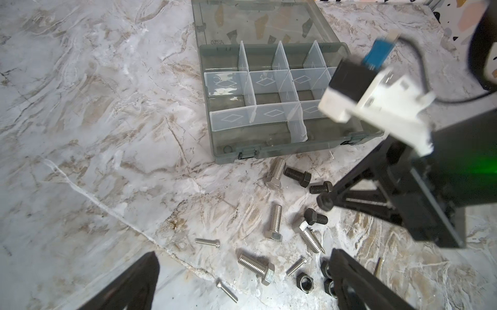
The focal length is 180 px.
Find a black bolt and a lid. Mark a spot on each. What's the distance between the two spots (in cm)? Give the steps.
Black bolt: pixel (301, 177), depth ≈ 29.3 cm
Lid: pixel (257, 22), depth ≈ 41.2 cm
Offset in the image plane ≈ 33.8 cm
Depth offset = 41.2 - 29.3 = 11.9 cm
Total distance = √(offset in the image plane² + depth offset²) = √(33.8² + 11.9²) = 35.8 cm
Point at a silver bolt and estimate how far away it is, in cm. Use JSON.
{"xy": [220, 285], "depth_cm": 23.9}
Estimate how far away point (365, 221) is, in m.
0.30
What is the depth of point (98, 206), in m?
0.25
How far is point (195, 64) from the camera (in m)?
0.35
